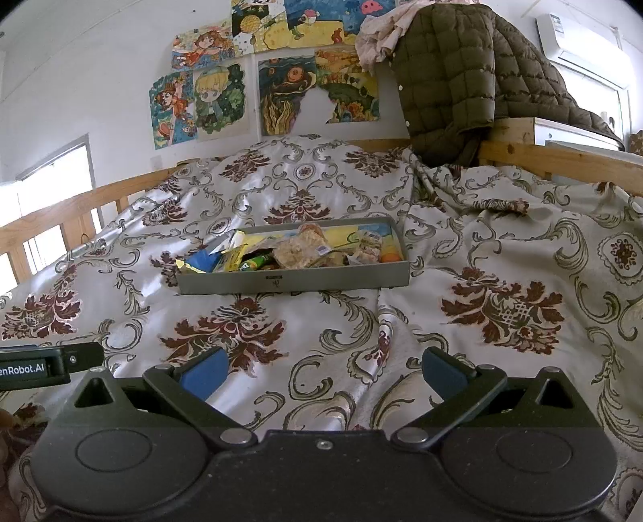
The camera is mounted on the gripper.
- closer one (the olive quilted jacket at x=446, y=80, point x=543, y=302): point x=543, y=302
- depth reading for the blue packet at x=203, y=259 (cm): 51
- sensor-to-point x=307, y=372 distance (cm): 28
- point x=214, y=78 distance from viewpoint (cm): 110
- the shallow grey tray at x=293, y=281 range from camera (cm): 41
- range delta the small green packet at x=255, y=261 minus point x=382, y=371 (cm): 21
